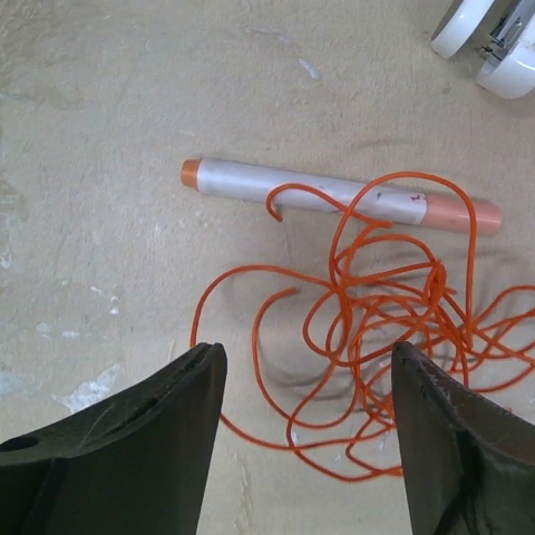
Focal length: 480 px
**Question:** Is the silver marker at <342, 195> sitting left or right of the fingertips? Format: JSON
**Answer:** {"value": "right"}

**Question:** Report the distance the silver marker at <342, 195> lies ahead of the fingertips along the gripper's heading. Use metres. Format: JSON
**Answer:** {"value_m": 0.062}

